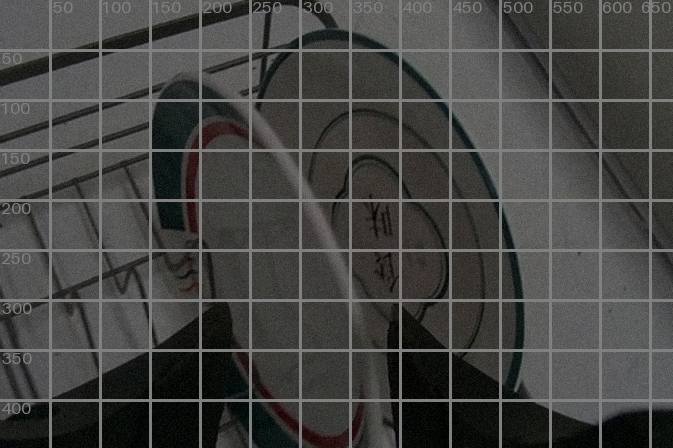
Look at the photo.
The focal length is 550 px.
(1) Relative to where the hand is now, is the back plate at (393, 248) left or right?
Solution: right
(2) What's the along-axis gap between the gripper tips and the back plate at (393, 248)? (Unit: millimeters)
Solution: 89
